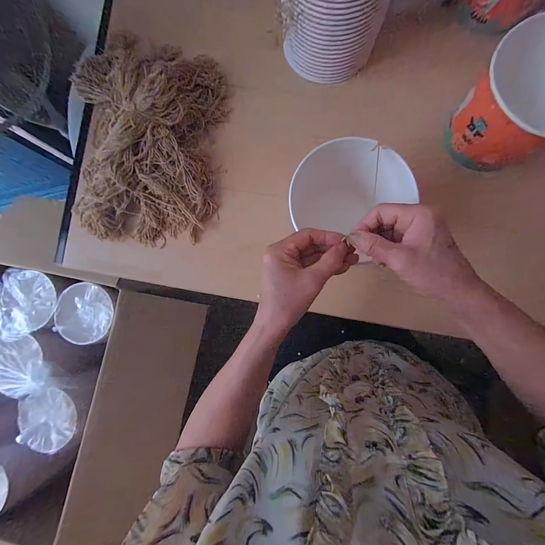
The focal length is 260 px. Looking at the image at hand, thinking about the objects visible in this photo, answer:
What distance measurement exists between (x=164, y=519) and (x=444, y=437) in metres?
0.285

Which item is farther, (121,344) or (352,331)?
(121,344)

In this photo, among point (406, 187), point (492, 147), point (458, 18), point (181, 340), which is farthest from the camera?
point (181, 340)

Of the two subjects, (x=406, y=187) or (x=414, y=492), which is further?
(x=406, y=187)

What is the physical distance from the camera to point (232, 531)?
0.215m

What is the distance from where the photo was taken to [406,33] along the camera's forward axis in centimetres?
48.1

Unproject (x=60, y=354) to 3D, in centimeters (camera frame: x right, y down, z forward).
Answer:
(-57.1, 22.1, 71.0)

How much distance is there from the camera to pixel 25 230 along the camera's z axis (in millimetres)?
819

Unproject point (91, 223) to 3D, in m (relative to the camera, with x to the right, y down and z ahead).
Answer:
(-0.336, -0.091, 0.487)

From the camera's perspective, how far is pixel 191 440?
0.333m

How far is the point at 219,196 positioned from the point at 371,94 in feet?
1.269

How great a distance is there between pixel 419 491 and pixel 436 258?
0.642ft

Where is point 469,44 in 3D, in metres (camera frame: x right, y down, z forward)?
(0.342, -0.396, 0.458)

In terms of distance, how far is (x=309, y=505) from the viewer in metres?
0.212

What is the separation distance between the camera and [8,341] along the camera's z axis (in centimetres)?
73.9

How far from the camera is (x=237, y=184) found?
51.0 centimetres

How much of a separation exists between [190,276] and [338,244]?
0.295 m

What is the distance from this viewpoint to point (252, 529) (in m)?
0.216

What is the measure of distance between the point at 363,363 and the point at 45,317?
844 millimetres

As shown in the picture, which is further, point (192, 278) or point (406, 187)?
point (192, 278)

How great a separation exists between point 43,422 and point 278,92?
101.6cm

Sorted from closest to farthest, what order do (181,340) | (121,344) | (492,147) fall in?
1. (492,147)
2. (121,344)
3. (181,340)

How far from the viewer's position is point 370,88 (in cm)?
54.4
